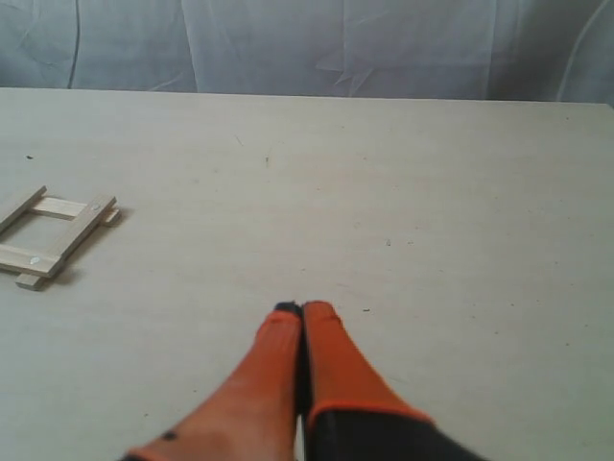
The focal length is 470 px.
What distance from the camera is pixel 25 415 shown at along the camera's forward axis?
28.5cm

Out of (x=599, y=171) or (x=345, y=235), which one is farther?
(x=599, y=171)

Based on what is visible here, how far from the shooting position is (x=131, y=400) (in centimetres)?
29.3

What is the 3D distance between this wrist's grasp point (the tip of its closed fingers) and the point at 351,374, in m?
0.04

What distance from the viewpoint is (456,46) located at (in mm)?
722

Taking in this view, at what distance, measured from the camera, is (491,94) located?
759mm

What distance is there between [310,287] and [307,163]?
0.620 ft

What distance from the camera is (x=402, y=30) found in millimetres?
716

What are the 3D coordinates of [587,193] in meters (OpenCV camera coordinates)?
(0.277, -0.018, 0.469)

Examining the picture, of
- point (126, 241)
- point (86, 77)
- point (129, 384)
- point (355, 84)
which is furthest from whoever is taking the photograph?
point (86, 77)

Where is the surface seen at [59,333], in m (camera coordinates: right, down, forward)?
(-0.173, 0.085, 0.334)

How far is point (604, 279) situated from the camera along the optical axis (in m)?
0.37

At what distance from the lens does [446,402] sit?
290 mm

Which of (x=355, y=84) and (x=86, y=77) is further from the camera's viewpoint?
(x=86, y=77)

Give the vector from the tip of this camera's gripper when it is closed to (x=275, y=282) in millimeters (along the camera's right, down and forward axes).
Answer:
(-23, 24, 252)

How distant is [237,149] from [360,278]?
244mm

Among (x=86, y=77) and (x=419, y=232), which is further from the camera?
(x=86, y=77)

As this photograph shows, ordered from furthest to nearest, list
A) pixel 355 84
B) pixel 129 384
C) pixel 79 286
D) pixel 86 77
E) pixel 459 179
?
pixel 86 77 → pixel 355 84 → pixel 459 179 → pixel 79 286 → pixel 129 384

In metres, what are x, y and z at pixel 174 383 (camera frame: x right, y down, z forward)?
(-0.083, 0.109, 0.301)

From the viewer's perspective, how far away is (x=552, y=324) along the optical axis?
33.8cm

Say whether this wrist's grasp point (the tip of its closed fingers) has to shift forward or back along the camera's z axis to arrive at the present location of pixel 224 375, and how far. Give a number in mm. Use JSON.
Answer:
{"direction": "forward", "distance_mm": 185}

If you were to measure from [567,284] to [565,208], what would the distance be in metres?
0.11

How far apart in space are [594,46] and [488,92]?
154 millimetres

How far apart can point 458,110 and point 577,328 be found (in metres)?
0.36

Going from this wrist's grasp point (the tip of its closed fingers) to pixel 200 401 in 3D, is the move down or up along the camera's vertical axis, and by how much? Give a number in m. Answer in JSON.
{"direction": "down", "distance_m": 0.084}

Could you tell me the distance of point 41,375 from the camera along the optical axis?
307 mm

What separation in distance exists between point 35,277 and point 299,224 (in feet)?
0.71
